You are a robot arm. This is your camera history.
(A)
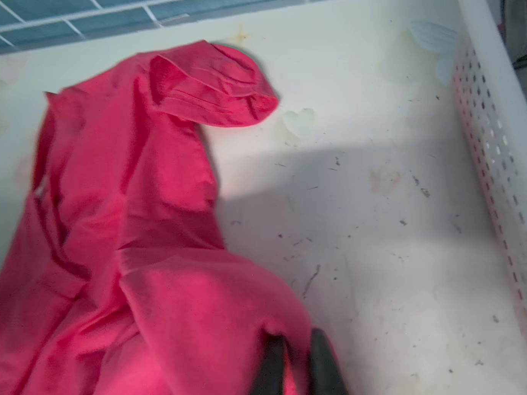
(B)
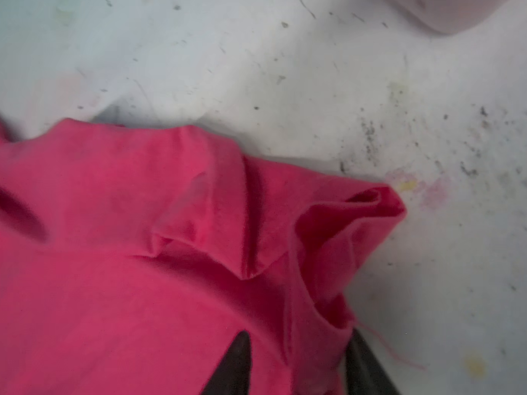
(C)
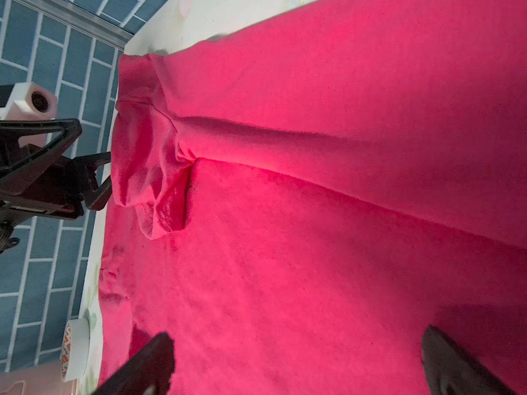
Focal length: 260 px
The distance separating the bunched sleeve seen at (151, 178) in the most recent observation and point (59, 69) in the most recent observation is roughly eighteen inches.
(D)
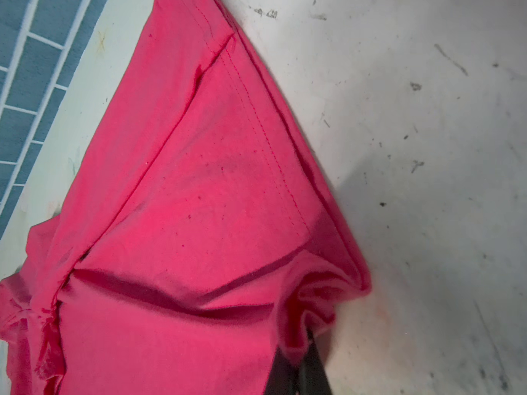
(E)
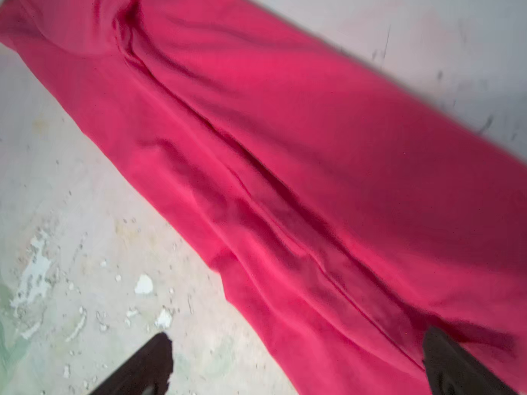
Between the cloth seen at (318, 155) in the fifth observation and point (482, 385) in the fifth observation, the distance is six inches.
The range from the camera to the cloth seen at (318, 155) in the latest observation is seven inches.
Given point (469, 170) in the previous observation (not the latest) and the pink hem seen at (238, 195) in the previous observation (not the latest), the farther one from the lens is the pink hem seen at (238, 195) in the previous observation (not the latest).
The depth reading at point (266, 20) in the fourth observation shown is six inches.
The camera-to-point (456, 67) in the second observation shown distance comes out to four inches.
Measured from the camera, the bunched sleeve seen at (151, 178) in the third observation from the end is eleven inches away.
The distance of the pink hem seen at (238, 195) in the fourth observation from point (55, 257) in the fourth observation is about eleven inches.
